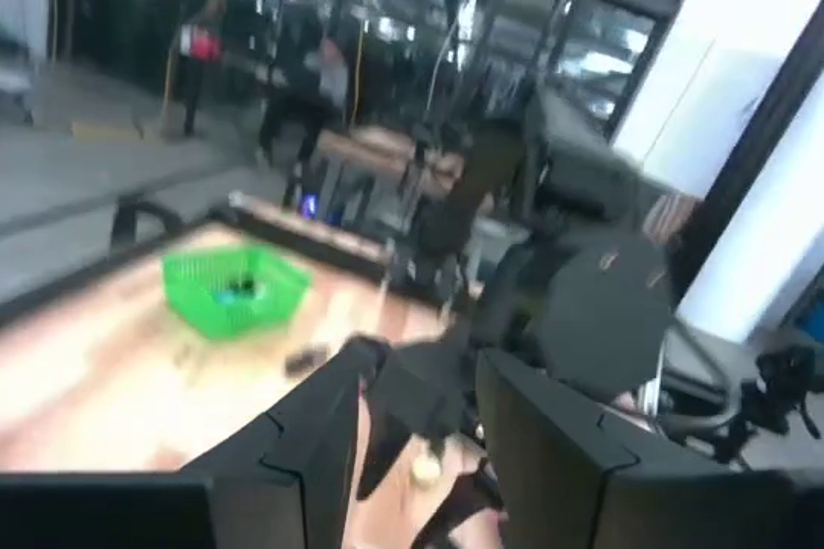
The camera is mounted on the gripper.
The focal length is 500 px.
1. How much reach is still needed along the approach axis to get level with the green basket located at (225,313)? Report lengths in cm.
38.1 centimetres
2. how far left-right is the green basket relative to the hand
Report lengths in cm.
left by 17.4 centimetres
